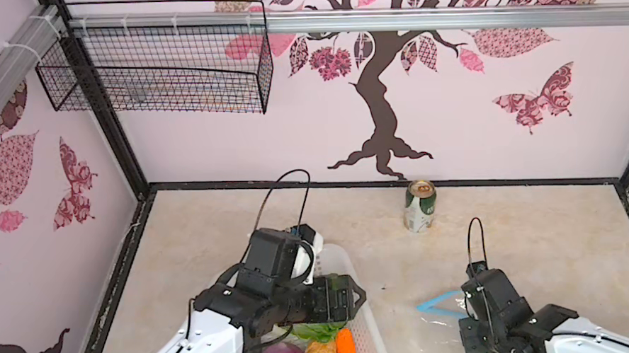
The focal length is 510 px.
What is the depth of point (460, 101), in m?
1.124
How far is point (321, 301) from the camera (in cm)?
74.1
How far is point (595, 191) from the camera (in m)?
1.222
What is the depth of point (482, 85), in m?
1.088
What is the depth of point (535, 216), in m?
1.184
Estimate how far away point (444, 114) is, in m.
1.150
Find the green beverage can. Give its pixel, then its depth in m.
(419, 205), 1.067 m
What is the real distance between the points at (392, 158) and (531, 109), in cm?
33.3
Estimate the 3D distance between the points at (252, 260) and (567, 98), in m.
0.824
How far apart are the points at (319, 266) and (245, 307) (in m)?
0.413
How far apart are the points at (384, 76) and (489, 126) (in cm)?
27.9
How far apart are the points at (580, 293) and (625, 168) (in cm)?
39.4
